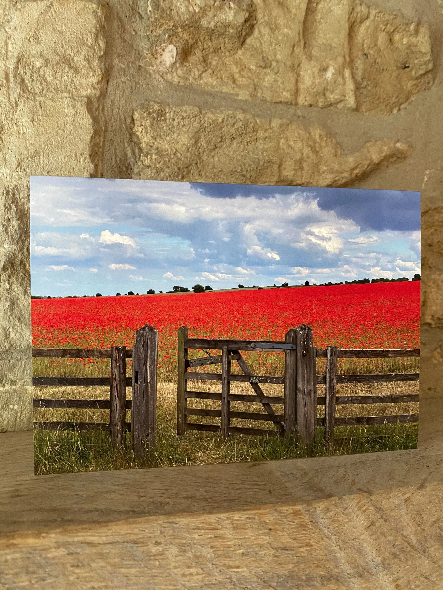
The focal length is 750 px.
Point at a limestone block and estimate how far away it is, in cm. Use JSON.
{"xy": [251, 150], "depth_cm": 38.3}
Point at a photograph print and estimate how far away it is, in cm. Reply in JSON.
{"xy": [213, 300], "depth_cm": 32.0}
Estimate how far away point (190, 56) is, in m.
0.37
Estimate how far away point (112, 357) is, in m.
0.32
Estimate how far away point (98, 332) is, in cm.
31.7
